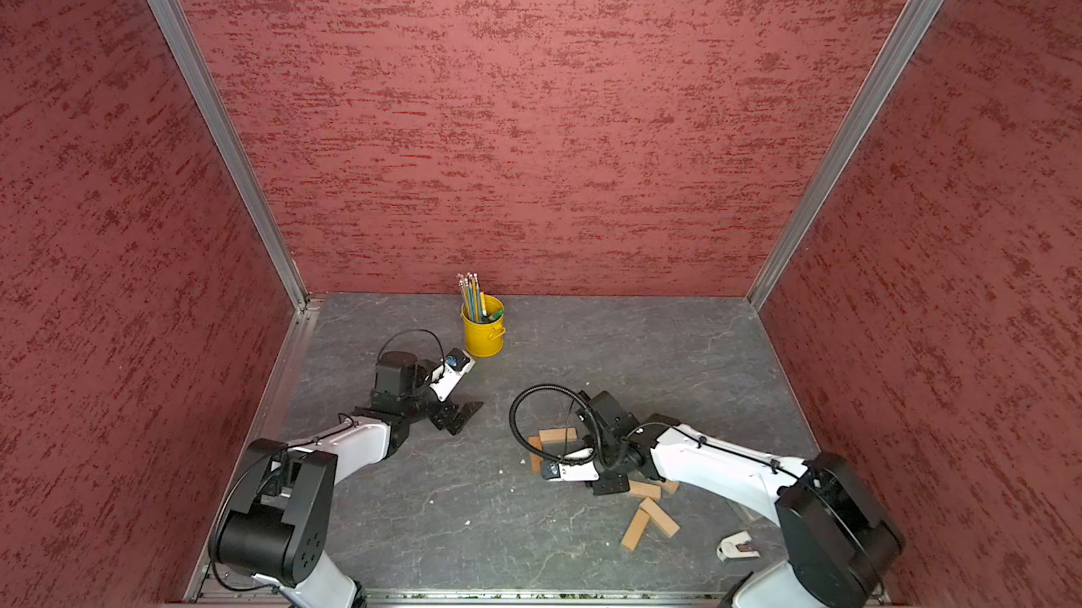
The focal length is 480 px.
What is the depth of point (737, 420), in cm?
102.2
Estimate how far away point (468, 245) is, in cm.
114.1
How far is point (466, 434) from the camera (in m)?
0.99
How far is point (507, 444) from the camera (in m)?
0.97
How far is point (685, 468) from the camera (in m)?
0.59
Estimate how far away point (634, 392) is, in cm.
105.9
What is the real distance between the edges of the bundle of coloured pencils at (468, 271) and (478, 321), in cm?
11.3
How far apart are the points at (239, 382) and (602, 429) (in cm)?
77.0
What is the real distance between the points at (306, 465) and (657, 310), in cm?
96.4
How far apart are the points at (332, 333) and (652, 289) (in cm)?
82.1
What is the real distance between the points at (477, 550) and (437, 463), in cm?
18.7
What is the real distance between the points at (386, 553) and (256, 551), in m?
0.42
